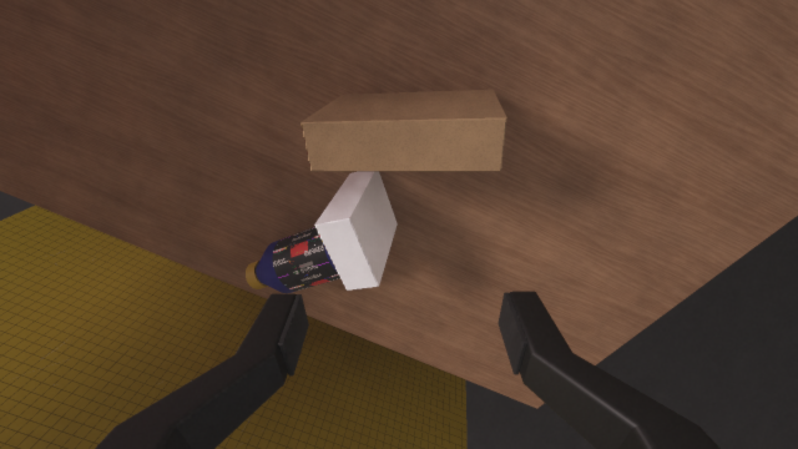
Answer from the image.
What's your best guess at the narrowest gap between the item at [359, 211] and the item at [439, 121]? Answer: 3.2 cm
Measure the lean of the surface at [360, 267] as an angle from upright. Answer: 89 deg
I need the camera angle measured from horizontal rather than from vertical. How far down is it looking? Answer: 57 deg
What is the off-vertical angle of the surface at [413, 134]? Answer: 90 deg
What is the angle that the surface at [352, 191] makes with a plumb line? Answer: 0 deg
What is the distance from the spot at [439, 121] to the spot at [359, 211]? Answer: 9.2 cm
